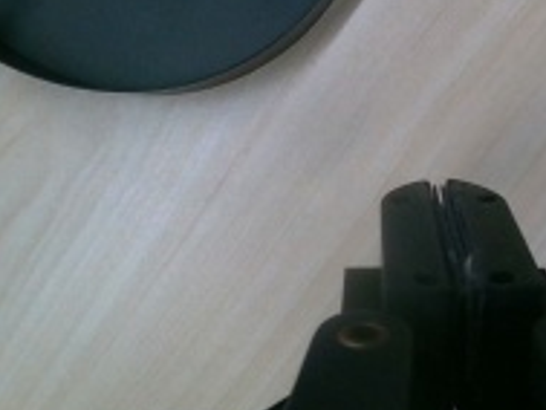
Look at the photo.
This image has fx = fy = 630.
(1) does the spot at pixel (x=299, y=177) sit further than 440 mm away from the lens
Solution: no
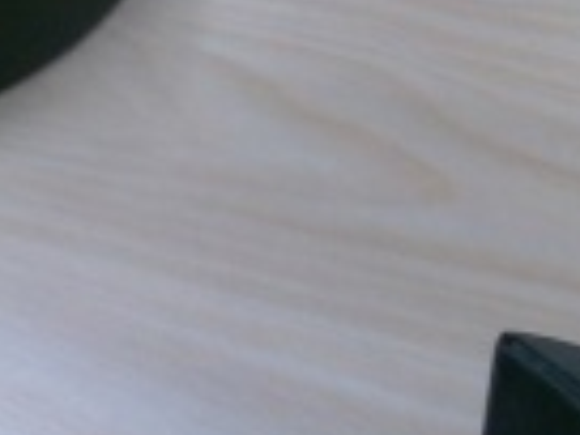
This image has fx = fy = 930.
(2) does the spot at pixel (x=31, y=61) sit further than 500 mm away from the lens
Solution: no
